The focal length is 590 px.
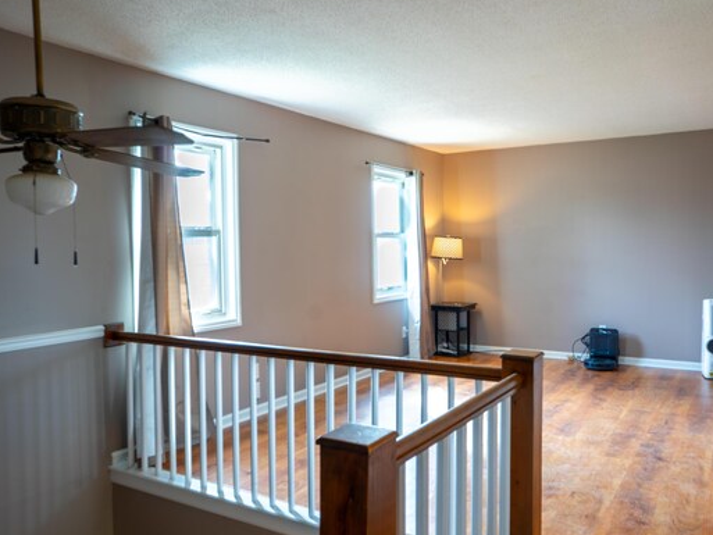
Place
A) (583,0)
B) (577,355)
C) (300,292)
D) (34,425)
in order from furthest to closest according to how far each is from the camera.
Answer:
1. (577,355)
2. (300,292)
3. (34,425)
4. (583,0)

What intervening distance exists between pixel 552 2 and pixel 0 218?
9.20 ft

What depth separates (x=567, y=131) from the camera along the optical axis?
5595mm

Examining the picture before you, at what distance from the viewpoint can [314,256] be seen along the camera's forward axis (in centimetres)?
494

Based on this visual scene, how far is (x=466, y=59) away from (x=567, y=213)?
337cm

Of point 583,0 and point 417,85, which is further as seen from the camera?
point 417,85

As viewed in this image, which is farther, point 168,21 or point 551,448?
point 551,448

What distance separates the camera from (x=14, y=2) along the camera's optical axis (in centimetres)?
267

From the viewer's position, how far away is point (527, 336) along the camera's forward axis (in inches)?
259

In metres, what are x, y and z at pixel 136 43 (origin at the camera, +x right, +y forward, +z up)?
(-1.15, 3.17, 1.18)

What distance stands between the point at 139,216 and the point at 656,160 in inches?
192

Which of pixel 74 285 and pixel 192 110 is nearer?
pixel 74 285

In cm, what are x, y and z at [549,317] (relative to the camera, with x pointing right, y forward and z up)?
(214, 644, -55)

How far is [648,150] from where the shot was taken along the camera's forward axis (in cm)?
579

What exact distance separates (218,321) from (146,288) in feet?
2.25

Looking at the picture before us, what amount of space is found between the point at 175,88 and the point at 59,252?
4.28 ft

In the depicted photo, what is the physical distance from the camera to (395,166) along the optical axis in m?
6.04

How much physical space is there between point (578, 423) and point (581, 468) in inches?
34.4

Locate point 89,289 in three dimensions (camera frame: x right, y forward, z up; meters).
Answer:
(-1.47, 3.36, -0.12)

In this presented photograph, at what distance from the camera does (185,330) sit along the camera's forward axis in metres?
3.70

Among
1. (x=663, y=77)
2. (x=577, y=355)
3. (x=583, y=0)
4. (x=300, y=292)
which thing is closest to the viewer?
(x=583, y=0)

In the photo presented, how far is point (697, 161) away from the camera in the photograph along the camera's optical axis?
5569 millimetres

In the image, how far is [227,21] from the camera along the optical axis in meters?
2.86
